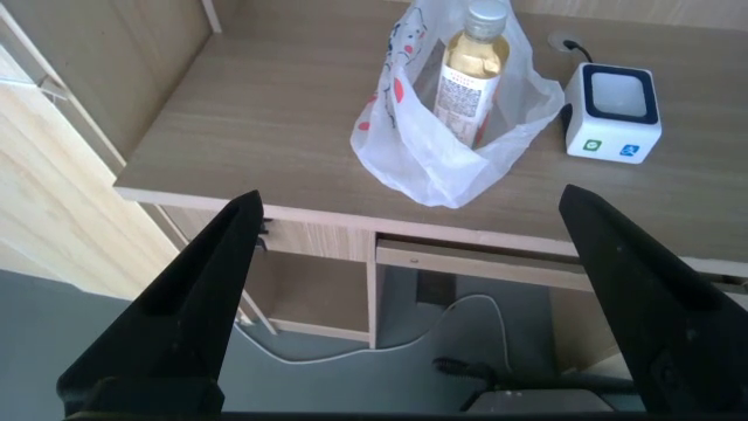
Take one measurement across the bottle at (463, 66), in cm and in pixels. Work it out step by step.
Physical size ~ 5.8 cm
Edges: (443, 60), (500, 79)
Size in pixels = sqrt((500 - 443)**2 + (79 - 60)**2) = 60 px
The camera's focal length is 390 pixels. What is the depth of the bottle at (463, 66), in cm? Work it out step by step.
Depth = focal length * physical size / size in pixels = 390 * 5.8 / 60 = 37.7 cm
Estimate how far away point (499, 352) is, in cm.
99.6
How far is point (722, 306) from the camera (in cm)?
7.8
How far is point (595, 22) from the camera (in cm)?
64.2
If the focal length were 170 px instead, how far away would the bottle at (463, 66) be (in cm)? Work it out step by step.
Depth = focal length * physical size / size in pixels = 170 * 5.8 / 60 = 16.4 cm
